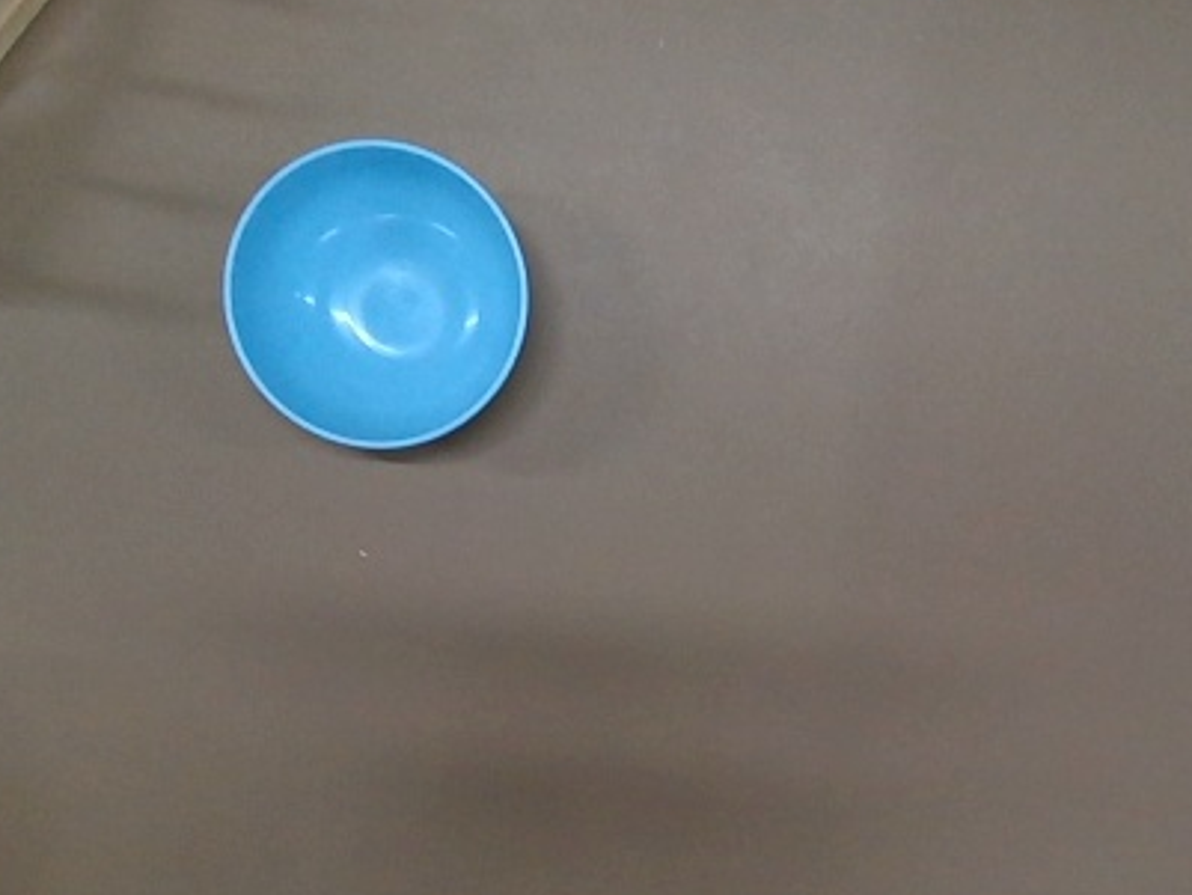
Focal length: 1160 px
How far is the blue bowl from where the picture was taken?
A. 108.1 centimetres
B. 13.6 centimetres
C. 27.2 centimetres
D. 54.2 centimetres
D
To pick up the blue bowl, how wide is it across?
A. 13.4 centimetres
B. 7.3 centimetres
A
